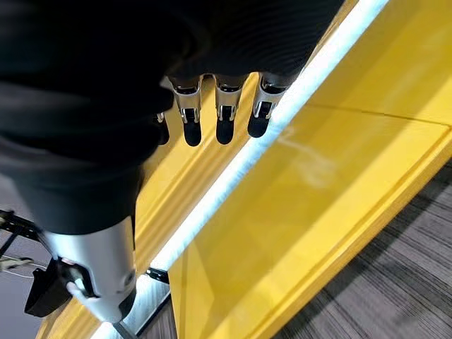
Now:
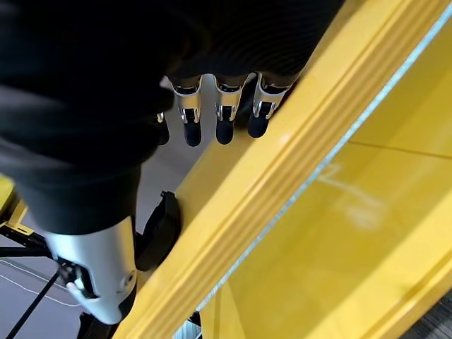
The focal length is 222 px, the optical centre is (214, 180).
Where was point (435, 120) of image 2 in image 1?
[382, 81]
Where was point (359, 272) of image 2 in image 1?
[307, 222]
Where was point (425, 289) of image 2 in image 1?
[359, 232]
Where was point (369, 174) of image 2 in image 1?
[321, 135]
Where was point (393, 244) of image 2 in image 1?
[336, 195]
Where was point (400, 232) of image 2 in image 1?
[343, 185]
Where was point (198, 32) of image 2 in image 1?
on the gripper
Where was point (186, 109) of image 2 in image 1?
on the gripper
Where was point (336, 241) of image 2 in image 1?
[290, 197]
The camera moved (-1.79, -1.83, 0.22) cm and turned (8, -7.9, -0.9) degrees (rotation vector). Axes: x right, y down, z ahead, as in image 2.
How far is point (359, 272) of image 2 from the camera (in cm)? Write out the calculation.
Match in image 1: (307, 222)
Lens distortion: small
Without the rotation = (307, 222) rotated by (-8, 7.9, 0.9) degrees = (349, 262)
Disparity in x = 349 - 359 = -10 px
Pixels from centre = 349 - 214 = 135 px
Depth = (focal length · move right - pixels from centre · move ahead) / disparity = (222 · (-1.79) - 135 · 0.22) / (-10) = (-397.38 - 29.7) / (-10) = -427.08 / (-10) = 42.7 cm
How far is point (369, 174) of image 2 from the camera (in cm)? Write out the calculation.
Match in image 1: (321, 135)
Lens distortion: small
Without the rotation = (321, 135) rotated by (-8, 7.9, 0.9) degrees = (360, 166)
Disparity in x = 360 - 369 = -9 px, too small to triangulate
Estimated depth ≈ 50.7 cm
